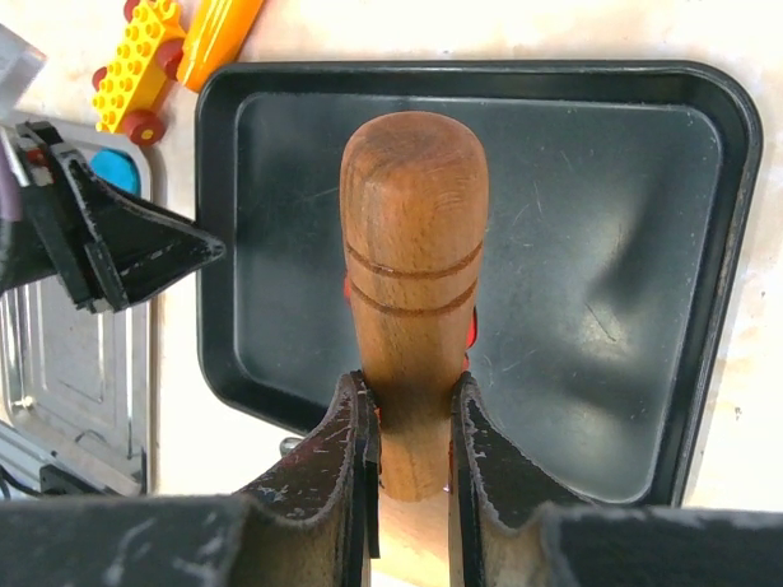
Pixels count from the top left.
Does the width of the small wooden rolling pin at (415, 172) exceed 10 mm?
=> Yes.
I'd like the distance from the camera to the small wooden rolling pin at (415, 172). [millimetres]
=> 91 mm.
